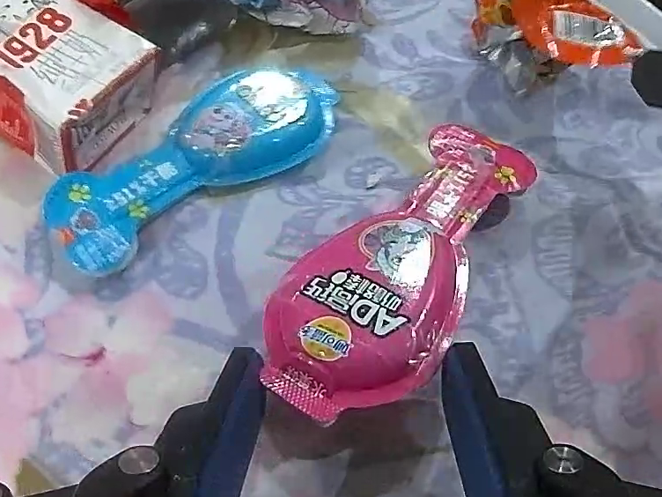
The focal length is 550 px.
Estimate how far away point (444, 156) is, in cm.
16.7
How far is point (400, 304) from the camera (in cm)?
11.7
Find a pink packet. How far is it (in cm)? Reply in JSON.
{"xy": [363, 316], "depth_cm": 11.6}
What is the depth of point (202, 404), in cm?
9.7
